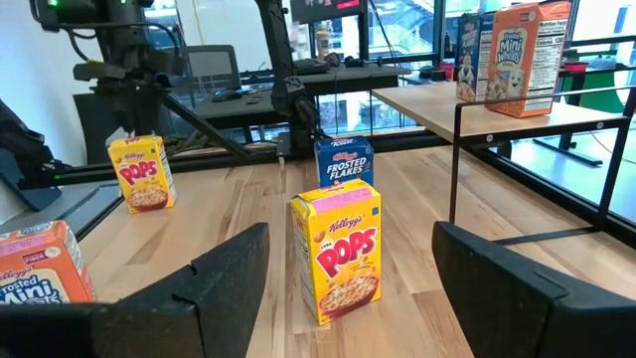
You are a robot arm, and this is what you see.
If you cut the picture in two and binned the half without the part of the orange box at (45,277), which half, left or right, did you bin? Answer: right
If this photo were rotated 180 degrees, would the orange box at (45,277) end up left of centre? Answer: no
